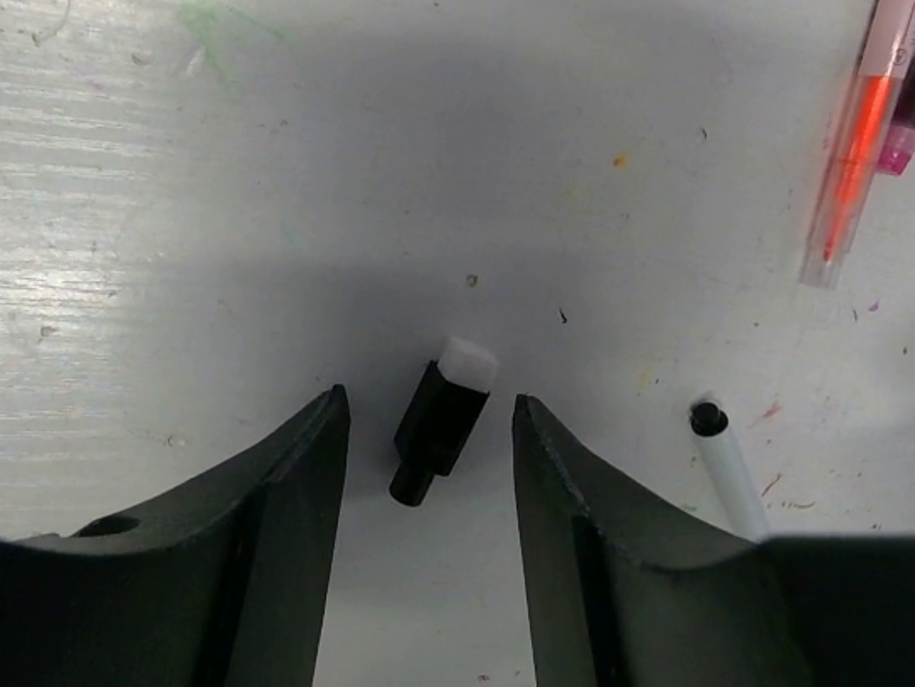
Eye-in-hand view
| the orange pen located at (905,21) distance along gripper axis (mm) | 73 |
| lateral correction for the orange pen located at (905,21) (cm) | 11 right |
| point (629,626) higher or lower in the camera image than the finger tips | lower |
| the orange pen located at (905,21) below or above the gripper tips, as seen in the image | above |
